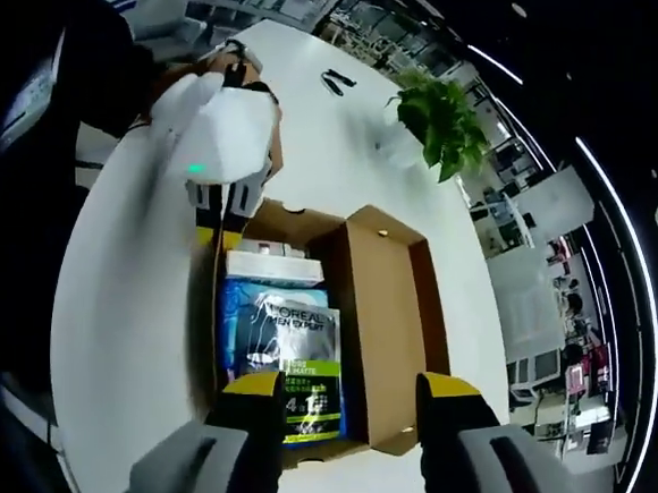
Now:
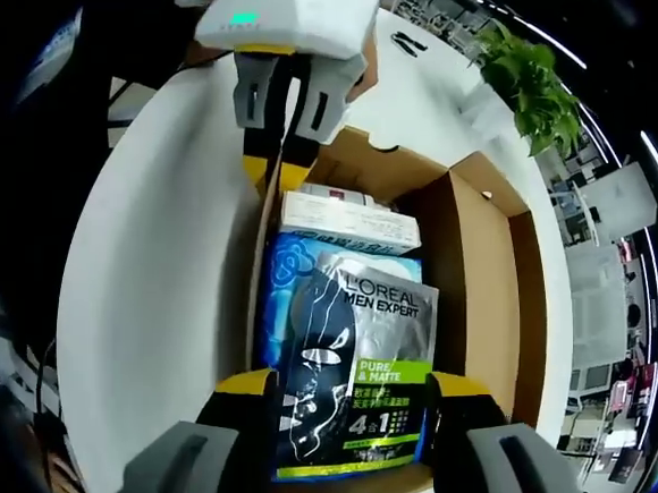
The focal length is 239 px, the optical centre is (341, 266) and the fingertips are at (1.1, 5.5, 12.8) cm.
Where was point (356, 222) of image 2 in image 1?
[276, 269]
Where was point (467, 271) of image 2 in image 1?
[360, 295]
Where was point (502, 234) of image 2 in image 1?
[400, 261]
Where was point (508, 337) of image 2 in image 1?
[409, 340]
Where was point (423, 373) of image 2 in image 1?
[334, 368]
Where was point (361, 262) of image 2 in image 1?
[280, 296]
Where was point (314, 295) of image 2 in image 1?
[251, 319]
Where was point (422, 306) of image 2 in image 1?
[327, 322]
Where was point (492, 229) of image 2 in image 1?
[390, 259]
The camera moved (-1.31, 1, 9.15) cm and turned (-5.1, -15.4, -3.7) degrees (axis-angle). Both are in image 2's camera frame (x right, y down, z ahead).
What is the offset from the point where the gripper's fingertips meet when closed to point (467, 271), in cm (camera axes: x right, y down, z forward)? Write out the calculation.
Match in image 1: (360, 295)
Lens distortion: too large to triangulate
Depth: about 19.5 cm
Right of the camera: about 11.5 cm
Down from the camera: about 0.4 cm
Offset = (right, down, depth) - fingertips = (11.5, 0.4, 19.5) - (1.1, 5.5, 12.8) = (10.4, -5.1, 6.7) cm
Between the fingers? no
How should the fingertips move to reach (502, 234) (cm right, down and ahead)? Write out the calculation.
Match in image 1: (400, 261)
Lens distortion: too large to triangulate
Depth: about 26.1 cm
Right of the camera: about 21.1 cm
Down from the camera: about -4.3 cm
Offset = (right, down, depth) - fingertips = (21.1, -4.3, 26.1) - (1.1, 5.5, 12.8) = (20.0, -9.8, 13.3) cm
Between the fingers? no
